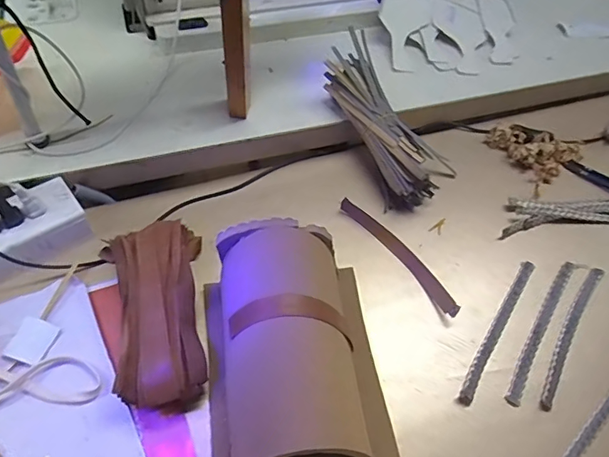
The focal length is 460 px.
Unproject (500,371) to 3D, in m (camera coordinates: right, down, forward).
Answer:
(0.196, 0.143, 0.465)

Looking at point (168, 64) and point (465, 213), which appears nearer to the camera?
point (465, 213)

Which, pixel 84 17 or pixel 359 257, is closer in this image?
pixel 359 257

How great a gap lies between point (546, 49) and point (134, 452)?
0.801 meters

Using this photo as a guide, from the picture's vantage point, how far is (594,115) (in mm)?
750

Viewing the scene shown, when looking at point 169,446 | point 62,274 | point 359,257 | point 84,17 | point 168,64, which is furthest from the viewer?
point 84,17

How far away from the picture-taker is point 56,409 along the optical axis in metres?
0.420

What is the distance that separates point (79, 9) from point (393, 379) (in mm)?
764

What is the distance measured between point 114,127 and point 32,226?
164 millimetres

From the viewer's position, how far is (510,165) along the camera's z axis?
0.641 m

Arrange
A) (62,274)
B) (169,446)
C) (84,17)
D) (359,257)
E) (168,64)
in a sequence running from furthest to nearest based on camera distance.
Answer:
(84,17)
(168,64)
(359,257)
(62,274)
(169,446)

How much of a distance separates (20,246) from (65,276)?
0.193 ft

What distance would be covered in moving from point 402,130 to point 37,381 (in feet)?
1.586

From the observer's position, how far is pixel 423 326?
0.492 m

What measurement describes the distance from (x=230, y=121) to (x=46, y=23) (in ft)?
1.277

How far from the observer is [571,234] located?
56.8cm

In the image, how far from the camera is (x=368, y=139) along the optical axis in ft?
1.961

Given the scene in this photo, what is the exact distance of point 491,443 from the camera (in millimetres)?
427

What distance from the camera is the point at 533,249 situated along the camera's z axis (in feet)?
1.801

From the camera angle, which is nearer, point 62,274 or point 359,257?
point 62,274

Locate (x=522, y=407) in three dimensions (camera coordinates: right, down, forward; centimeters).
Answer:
(20.8, 17.0, 44.4)

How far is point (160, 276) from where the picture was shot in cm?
45.4

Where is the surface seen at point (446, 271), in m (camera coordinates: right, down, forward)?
(0.161, 0.049, 0.527)
